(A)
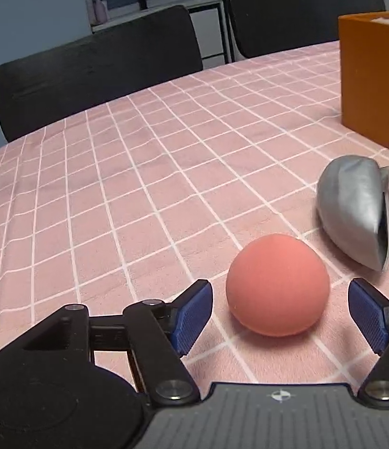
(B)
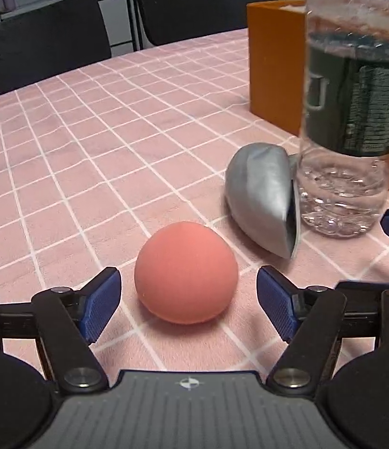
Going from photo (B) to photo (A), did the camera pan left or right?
left
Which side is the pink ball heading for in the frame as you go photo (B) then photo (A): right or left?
right
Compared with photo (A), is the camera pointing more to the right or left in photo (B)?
right
